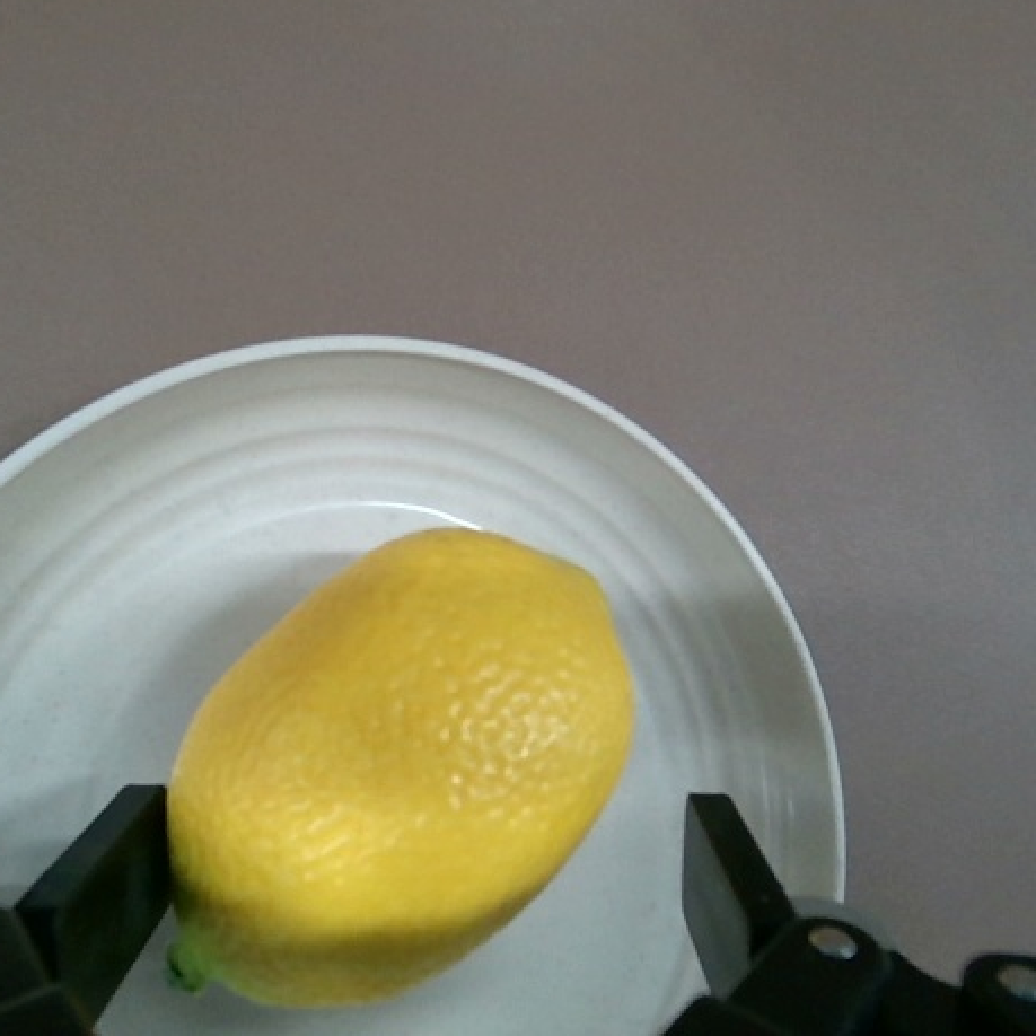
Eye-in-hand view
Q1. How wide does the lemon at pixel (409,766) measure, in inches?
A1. 2.2 inches

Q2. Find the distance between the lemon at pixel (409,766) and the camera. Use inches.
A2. 4.7 inches

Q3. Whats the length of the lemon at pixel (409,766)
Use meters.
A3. 0.091 meters

